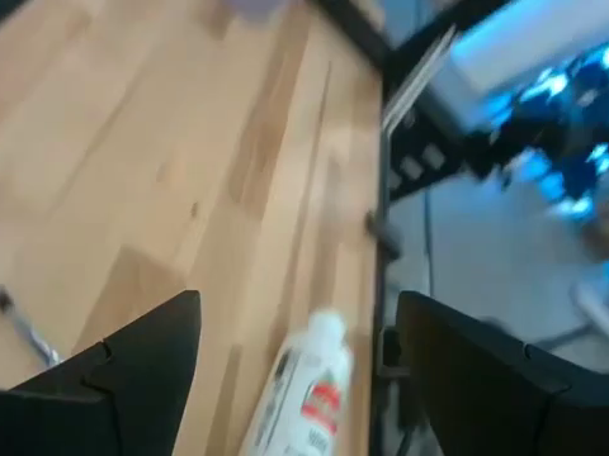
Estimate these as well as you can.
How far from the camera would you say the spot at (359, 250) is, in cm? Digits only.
41
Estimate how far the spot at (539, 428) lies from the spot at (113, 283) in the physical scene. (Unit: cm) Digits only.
21
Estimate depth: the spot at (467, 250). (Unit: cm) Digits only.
272
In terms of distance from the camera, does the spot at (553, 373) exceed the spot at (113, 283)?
Nope
